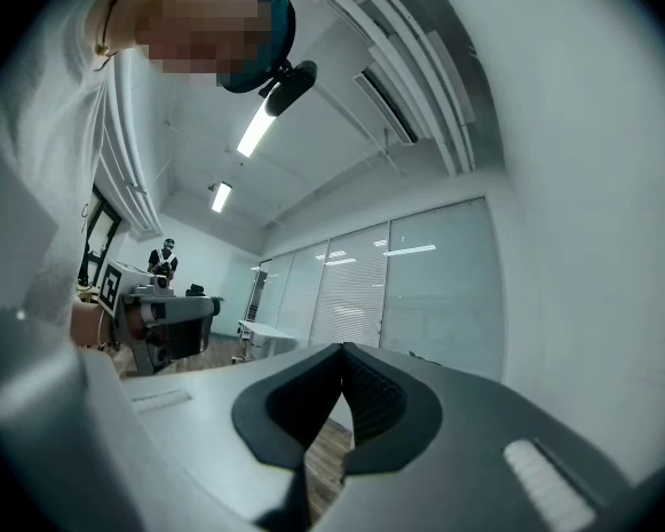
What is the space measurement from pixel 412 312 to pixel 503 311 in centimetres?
77.2

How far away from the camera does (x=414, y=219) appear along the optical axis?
178.8 centimetres

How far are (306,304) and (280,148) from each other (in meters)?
2.544

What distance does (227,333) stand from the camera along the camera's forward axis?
405.1cm

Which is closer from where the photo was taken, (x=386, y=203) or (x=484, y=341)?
(x=484, y=341)

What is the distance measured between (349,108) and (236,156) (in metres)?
2.079

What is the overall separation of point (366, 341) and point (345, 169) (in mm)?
2499

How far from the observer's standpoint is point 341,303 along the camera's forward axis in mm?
2163

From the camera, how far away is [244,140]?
5.552ft

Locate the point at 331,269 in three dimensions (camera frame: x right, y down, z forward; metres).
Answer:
(-0.018, 0.050, 2.535)

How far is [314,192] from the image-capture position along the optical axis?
135.56 inches

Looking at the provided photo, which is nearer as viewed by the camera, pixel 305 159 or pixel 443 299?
pixel 443 299

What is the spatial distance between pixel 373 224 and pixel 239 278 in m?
3.894

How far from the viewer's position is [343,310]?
2101 millimetres

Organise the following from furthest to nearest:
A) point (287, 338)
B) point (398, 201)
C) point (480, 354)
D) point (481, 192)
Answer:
point (287, 338), point (398, 201), point (481, 192), point (480, 354)

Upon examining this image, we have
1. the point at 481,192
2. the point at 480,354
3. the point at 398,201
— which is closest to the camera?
the point at 480,354

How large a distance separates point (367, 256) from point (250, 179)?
2.872 meters

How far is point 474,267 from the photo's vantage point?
1.202 m

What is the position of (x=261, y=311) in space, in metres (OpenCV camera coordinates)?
(-1.629, 1.045, 3.789)

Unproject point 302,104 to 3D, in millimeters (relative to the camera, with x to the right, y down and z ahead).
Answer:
(-419, -2059, 1726)

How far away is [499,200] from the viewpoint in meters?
1.126

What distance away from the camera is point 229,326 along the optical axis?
4118mm

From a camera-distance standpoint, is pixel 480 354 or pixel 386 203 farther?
pixel 386 203
